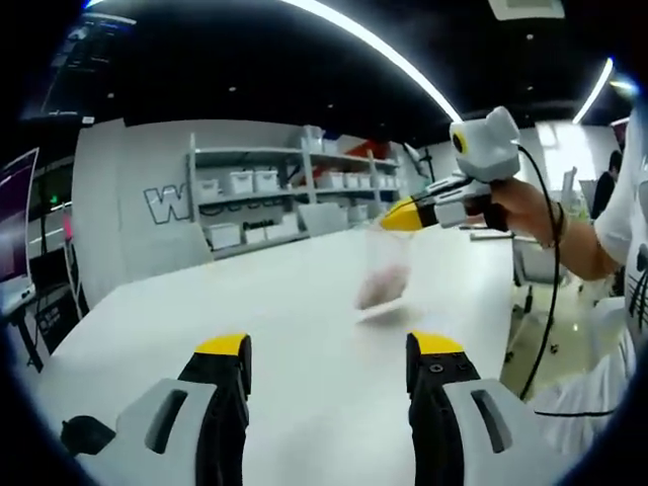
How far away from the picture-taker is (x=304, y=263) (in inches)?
25.82

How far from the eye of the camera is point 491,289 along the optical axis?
0.25m

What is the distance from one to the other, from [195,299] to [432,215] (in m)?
0.47

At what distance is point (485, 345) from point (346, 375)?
131 millimetres

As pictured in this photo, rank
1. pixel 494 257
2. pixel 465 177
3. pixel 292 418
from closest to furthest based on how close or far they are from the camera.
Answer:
pixel 292 418
pixel 465 177
pixel 494 257

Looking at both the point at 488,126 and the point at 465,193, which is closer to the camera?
the point at 488,126

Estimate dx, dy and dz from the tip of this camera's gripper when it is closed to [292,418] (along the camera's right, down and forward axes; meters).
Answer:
(-0.023, 0.067, -0.014)

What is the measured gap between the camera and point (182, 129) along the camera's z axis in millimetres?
1871

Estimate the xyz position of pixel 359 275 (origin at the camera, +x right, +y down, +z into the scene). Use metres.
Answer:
(0.063, 0.061, 0.445)

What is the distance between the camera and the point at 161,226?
1.68m

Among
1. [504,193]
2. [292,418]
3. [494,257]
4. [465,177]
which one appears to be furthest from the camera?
[494,257]

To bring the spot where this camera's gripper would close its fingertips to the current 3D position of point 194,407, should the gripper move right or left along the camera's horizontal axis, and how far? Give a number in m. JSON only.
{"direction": "left", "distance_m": 0.040}

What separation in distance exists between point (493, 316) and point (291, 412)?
0.750 ft

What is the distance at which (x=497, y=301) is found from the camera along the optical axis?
0.21 metres

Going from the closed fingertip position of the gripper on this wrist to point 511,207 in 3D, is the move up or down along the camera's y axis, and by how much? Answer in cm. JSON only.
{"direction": "up", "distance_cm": 9.3}

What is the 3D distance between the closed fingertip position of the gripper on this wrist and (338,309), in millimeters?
175

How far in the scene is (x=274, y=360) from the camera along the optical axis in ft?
0.60

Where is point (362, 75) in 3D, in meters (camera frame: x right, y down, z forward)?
(0.523, -2.699, 2.544)

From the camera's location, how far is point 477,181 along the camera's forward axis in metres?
0.18

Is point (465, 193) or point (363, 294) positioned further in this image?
point (363, 294)

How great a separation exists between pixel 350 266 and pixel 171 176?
2.36 m

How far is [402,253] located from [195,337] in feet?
0.93

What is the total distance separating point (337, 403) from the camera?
0.404ft

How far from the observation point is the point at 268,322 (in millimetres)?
272

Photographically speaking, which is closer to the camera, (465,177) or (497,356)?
(497,356)

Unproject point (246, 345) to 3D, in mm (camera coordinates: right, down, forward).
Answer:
(-43, 52, 97)

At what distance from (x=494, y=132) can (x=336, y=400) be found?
265mm
